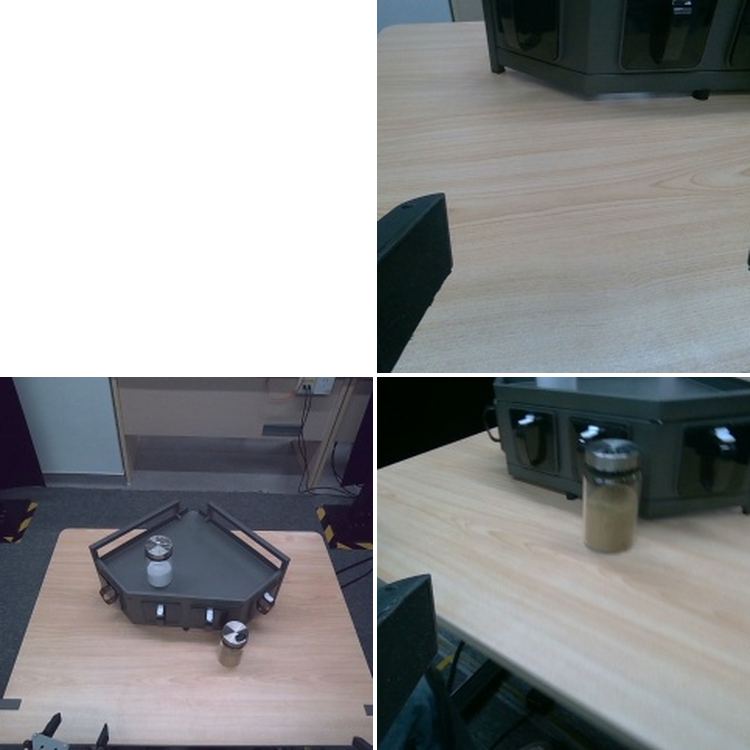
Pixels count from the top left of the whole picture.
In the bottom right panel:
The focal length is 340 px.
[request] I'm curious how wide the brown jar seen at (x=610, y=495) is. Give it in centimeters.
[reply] 5.8
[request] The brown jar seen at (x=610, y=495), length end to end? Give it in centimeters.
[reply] 11.9
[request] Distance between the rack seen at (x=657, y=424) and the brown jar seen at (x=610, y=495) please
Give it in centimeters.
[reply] 9.0
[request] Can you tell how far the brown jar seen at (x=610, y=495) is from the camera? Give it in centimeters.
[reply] 34.3
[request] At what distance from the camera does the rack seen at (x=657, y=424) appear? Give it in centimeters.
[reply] 34.8
